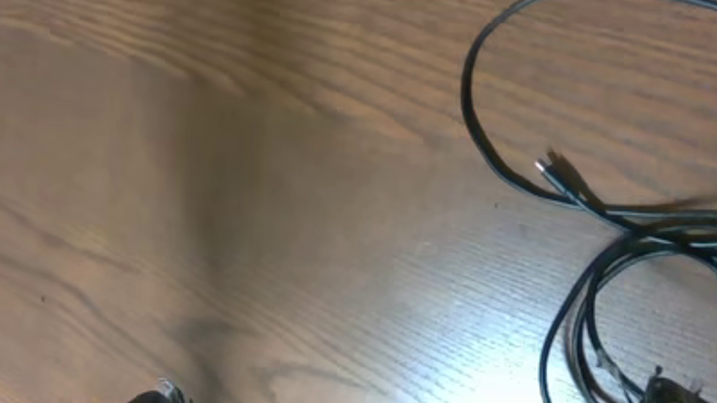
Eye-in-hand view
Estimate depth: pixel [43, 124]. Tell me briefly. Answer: About 23.8 inches.
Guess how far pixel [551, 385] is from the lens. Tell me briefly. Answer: About 13.9 inches from the camera.
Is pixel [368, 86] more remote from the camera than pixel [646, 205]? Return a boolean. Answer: true
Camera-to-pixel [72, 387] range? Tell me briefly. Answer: 23.5 inches, roughly.
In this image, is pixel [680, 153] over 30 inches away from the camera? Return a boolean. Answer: false
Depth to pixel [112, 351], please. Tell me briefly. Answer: The depth is 22.2 inches.
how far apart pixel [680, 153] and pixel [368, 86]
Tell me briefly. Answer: Close to 8.1 inches.
